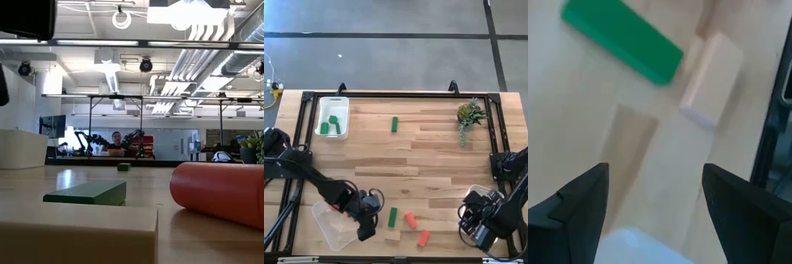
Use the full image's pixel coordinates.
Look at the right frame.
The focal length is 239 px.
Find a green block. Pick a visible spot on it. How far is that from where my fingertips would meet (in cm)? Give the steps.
Where the fingertips would meet: pixel (660, 175), depth: about 11.0 cm
Green block: pixel (622, 40), depth: about 13.9 cm
Forward = object depth - fingertip depth = 13.9 - 11.0 = 2.9 cm
Right of the fingertips: about -1.9 cm
Down from the fingertips: about -7.4 cm
Straight-line distance = sqrt(forward^2 + right^2 + down^2) = sqrt(2.9^2 + (-1.9)^2 + (-7.4)^2) = 8.2 cm
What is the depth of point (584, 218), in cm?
7.0
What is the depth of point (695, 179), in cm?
18.1
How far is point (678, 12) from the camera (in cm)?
17.0
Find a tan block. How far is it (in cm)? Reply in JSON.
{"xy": [710, 80], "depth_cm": 16.7}
